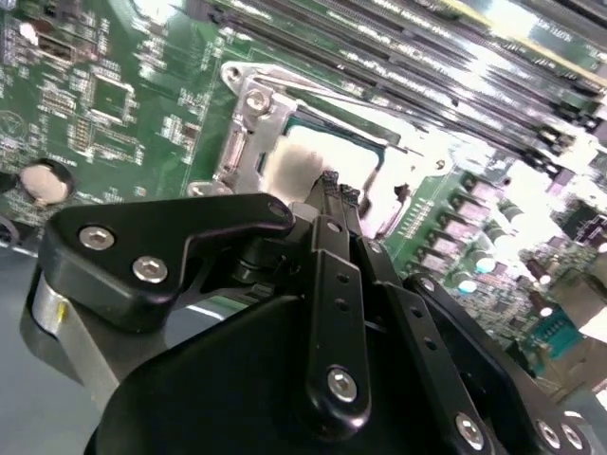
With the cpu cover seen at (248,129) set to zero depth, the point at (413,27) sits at -0.02 metres.
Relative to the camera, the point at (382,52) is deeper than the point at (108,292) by 0.07 metres.
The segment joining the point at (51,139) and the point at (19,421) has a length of 0.11 metres.
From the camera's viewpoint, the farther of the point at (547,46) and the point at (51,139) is the point at (51,139).
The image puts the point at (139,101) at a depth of 0.16 metres.
